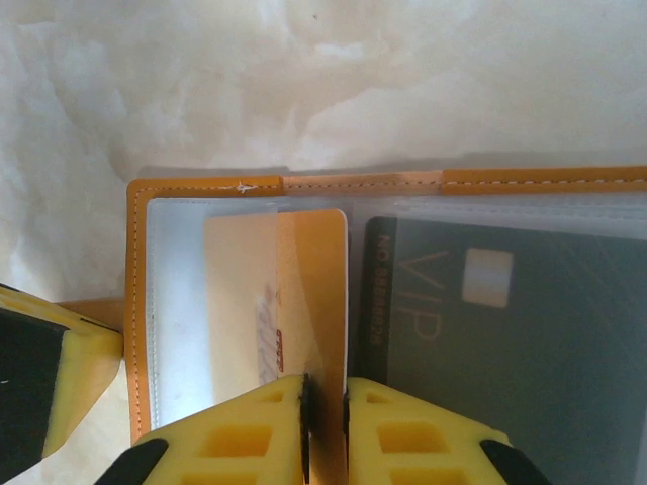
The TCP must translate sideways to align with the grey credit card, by four centimetres right.
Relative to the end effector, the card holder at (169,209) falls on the left.
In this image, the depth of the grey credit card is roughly eight centimetres.
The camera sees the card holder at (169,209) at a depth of thirteen centimetres.
